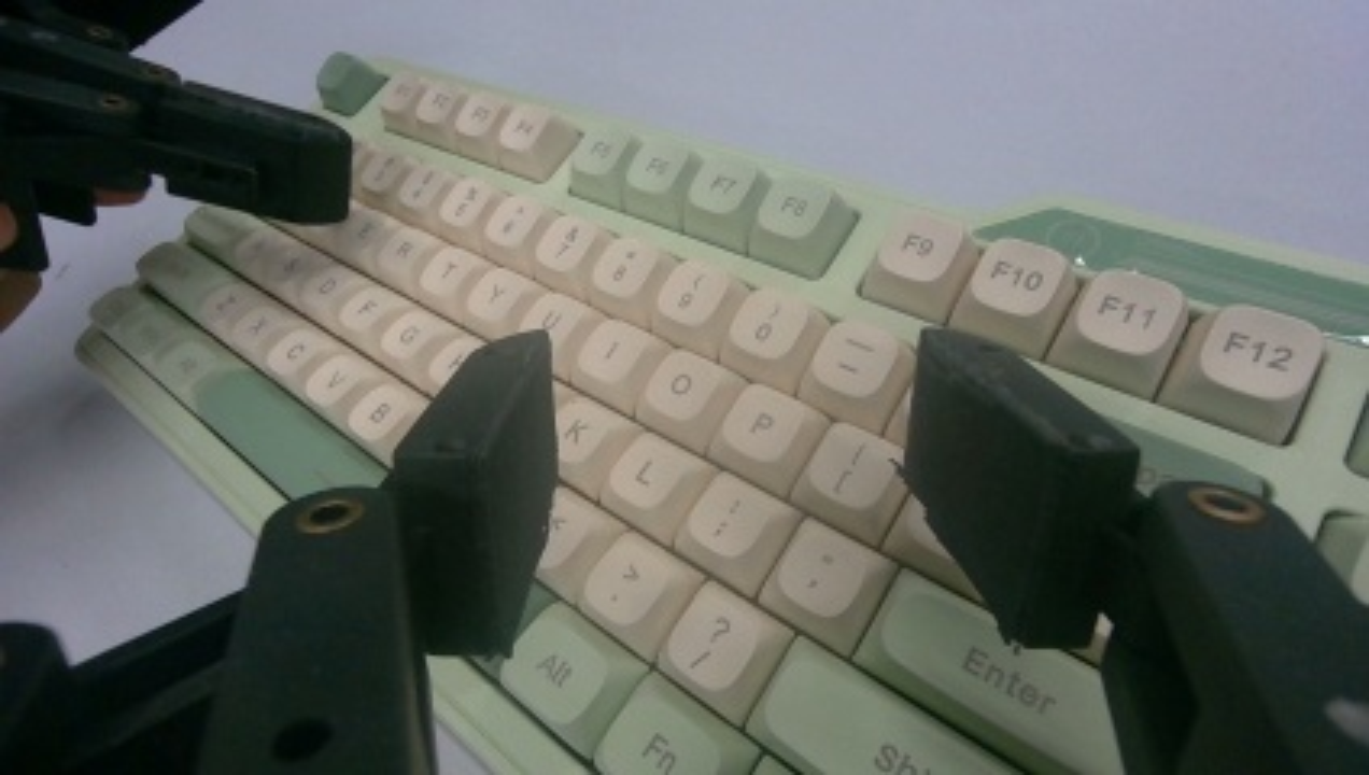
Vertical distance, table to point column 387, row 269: 0.03 meters.
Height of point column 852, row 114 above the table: 0.00 meters.
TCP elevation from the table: 0.05 meters.
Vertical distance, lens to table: 0.15 meters.
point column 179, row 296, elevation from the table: 0.03 meters.
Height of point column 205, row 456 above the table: 0.02 meters.
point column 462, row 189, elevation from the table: 0.04 meters.
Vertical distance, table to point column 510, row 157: 0.03 meters.
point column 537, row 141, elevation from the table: 0.04 meters.
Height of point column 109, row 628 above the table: 0.00 meters.
